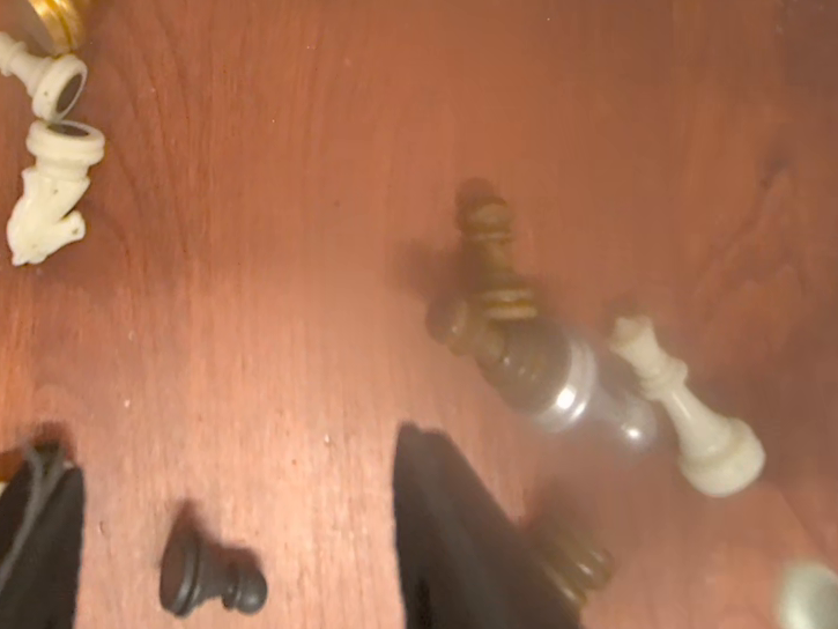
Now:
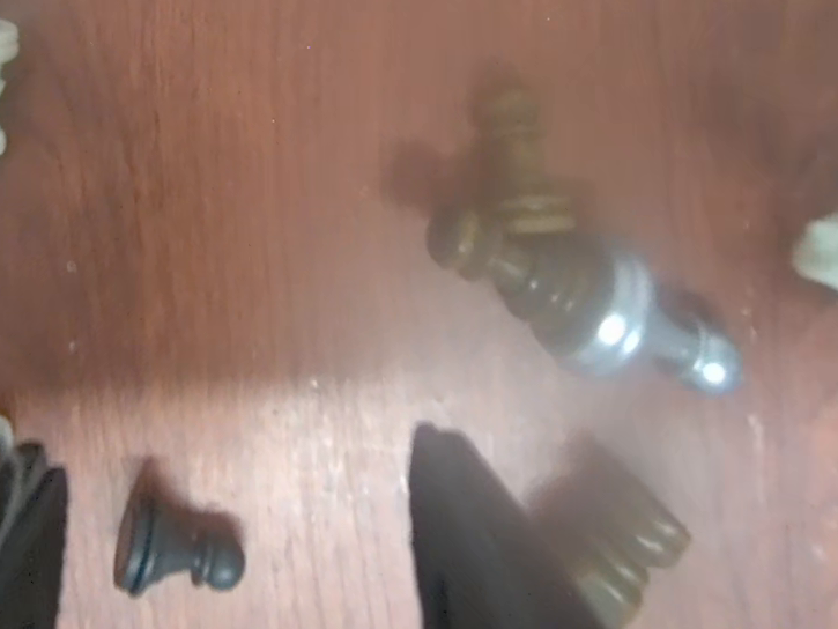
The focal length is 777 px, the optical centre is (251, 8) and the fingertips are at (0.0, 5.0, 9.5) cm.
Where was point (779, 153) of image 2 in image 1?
[684, 260]
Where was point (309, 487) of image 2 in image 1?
[319, 526]
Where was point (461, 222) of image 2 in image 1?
[455, 307]
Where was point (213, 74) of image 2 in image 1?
[255, 179]
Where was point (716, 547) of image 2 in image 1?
[635, 574]
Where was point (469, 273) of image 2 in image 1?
[458, 349]
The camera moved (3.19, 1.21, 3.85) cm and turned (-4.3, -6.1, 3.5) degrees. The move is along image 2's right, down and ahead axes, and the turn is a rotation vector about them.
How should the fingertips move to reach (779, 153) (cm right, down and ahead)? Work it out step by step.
Match in image 1: (684, 260)
Lens distortion: small, but non-square pixels can throw off triangulation
Depth ≈ 16.1 cm
Right of the camera ≈ 11.0 cm
Down from the camera ≈ 2.8 cm
Offset = (right, down, depth) − fingertips = (11.0, 2.8, 16.1) − (0.0, 5.0, 9.5) = (11.0, -2.2, 6.6) cm
Is that point where the fingertips would close? no
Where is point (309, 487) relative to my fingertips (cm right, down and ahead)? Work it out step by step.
Match in image 1: (319, 526)
Lens distortion: small
With the camera's turn undone = (319, 526) rotated by (4.3, 6.1, -3.5) degrees = (427, 446)
Parallax in x = 427 − 309 = 118 px
Pixels from centre = 427 − 251 = 176 px
Depth = (focal length × move right − pixels from centre × move ahead) ÷ parallax = (777 × 3.19 − 176 × 3.85) ÷ 118 = (2478.63 − 677.6) ÷ 118 = 1801.03 ÷ 118 = 15.3 cm
Right of the camera ≈ 1.1 cm
Down from the camera ≈ 8.8 cm
Offset = (right, down, depth) − fingertips = (1.1, 8.8, 15.3) − (0.0, 5.0, 9.5) = (1.1, 3.8, 5.8) cm
Is that point where the fingertips would close? no
